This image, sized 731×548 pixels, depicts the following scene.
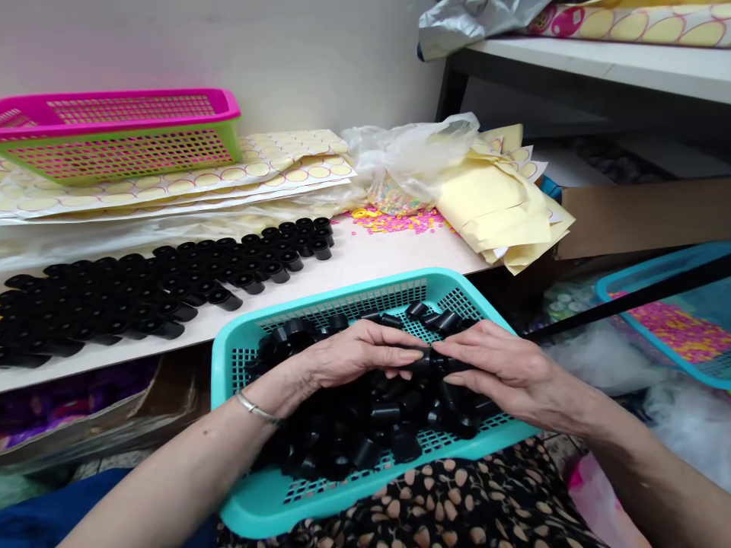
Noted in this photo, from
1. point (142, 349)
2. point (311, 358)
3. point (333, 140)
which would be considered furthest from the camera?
point (333, 140)

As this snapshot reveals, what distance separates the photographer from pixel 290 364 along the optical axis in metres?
0.221

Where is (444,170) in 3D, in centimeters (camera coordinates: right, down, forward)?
(16.4, -28.5, 49.2)

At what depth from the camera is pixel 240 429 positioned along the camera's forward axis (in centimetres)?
20.2

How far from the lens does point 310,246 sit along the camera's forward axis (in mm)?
403

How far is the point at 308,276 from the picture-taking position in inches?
16.13

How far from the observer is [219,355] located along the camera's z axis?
30.2 centimetres

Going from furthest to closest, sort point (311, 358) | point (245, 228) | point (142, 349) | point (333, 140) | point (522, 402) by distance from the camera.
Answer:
point (333, 140), point (245, 228), point (142, 349), point (311, 358), point (522, 402)

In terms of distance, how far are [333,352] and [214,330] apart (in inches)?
9.44

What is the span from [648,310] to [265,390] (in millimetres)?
753

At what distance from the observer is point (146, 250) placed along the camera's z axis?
423 mm

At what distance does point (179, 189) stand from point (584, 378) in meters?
0.897

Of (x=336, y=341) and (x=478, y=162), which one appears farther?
(x=478, y=162)

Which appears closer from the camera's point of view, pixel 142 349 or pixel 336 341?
pixel 336 341

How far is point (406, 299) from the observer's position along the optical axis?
15.64 inches

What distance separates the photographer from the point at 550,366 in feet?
0.544

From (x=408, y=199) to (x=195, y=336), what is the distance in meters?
0.464

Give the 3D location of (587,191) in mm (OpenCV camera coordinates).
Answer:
(384, -189, 399)

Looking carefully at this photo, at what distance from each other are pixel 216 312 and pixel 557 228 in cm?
54.8

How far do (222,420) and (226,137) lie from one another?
52.4cm

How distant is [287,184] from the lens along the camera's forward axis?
44.0cm

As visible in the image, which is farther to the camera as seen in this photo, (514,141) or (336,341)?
(514,141)

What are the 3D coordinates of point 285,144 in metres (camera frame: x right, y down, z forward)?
(-0.162, -0.349, 0.493)
